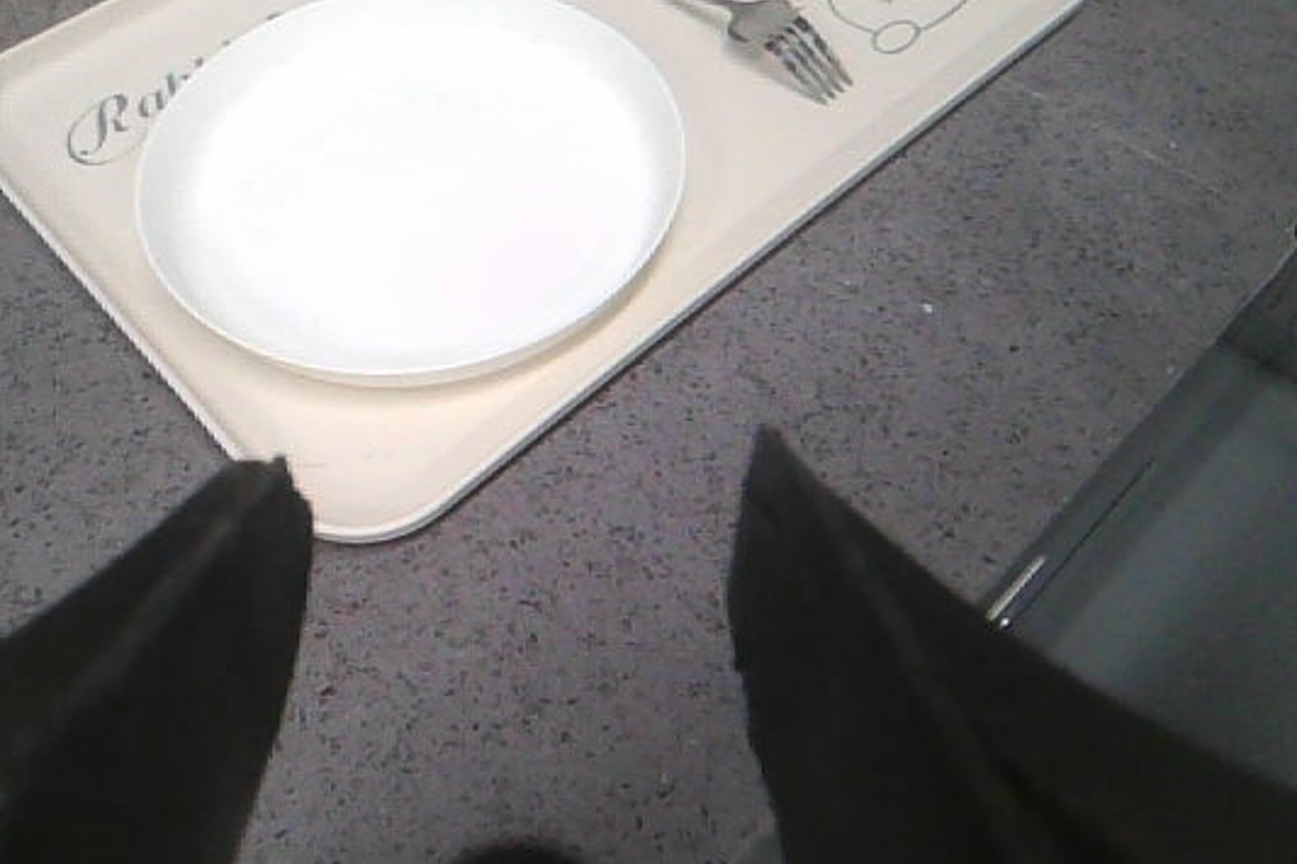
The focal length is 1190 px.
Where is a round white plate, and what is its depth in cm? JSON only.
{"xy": [412, 178], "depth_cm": 41.4}
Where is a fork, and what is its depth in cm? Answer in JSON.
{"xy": [770, 23], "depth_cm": 44.6}
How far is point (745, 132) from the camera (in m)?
0.42
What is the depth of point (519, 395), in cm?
35.7
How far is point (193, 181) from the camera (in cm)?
41.3
